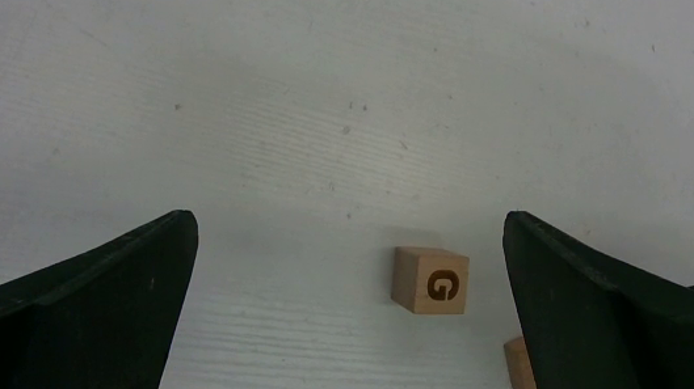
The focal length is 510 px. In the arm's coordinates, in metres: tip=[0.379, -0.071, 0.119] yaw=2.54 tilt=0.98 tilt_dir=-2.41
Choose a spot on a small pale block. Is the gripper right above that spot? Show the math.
Small pale block: at (430, 275)
Where the gripper would land: (278, 231)
Offset right in the picture: about 0.074 m
Offset up in the picture: about -0.022 m
Picture right, in the arm's axes = (cos(yaw), sin(yaw)) = (cos(2.54), sin(2.54)) = (-0.824, 0.566)
Picture up, in the arm's axes = (-sin(yaw), cos(yaw)) = (-0.566, -0.824)
Move = offset right * picture right + offset up * picture up = 0.074 * (-0.824, 0.566) + (-0.022) * (-0.566, -0.824) = (-0.049, 0.060) m
New position = tip + move = (0.379, -0.071) + (-0.049, 0.060) = (0.330, -0.011) m
Distance to move = sqrt((-0.049)^2 + 0.060^2) = 0.077 m
Lined up (within 0.02 m)? 0.077 >= 0.02, so no
